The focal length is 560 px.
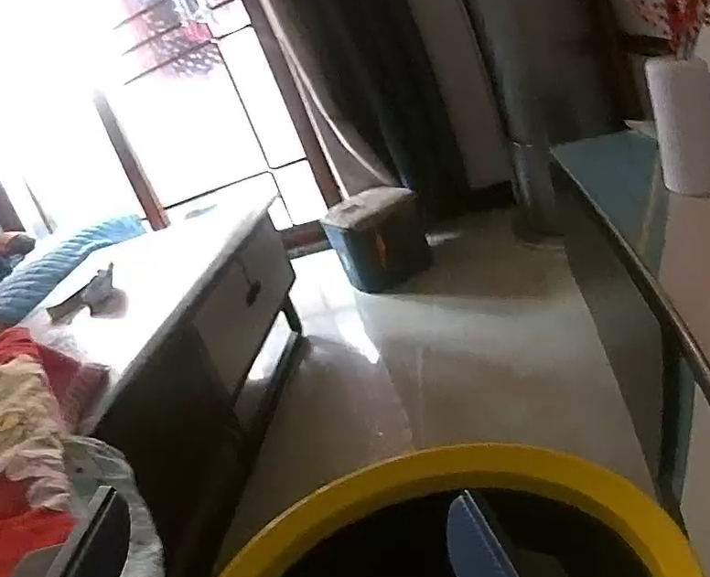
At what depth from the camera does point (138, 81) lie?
2191mm

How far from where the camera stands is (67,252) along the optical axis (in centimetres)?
181.8

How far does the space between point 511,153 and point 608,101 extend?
35.2 cm

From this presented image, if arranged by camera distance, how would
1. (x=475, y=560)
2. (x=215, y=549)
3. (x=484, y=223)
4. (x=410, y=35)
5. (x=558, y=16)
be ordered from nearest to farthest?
(x=475, y=560) < (x=215, y=549) < (x=558, y=16) < (x=410, y=35) < (x=484, y=223)

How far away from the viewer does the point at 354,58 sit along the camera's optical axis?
167.6 cm

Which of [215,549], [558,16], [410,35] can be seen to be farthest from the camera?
[410,35]

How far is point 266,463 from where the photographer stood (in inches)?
46.29

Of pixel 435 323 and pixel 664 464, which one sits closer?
pixel 664 464

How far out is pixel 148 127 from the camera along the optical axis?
227.9cm

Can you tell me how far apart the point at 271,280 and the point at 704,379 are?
1165 millimetres

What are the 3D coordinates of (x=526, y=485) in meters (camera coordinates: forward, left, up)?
(0.299, -0.101, -0.110)

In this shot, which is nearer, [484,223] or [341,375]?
[341,375]

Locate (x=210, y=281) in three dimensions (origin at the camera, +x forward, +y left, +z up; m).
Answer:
(1.138, 0.297, 0.018)

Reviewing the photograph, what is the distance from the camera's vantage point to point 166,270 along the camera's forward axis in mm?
1241

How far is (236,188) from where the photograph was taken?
7.797ft

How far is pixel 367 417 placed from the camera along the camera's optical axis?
48.31 inches

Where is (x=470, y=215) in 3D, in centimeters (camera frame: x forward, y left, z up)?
(200.5, -42.1, 26.9)

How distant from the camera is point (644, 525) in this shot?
238 mm

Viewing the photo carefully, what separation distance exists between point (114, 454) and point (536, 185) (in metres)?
1.456

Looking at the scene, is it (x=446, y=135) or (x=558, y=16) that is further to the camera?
(x=446, y=135)

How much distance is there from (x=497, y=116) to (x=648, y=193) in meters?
0.944

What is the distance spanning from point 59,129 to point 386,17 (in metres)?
1.575

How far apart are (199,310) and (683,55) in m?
0.966
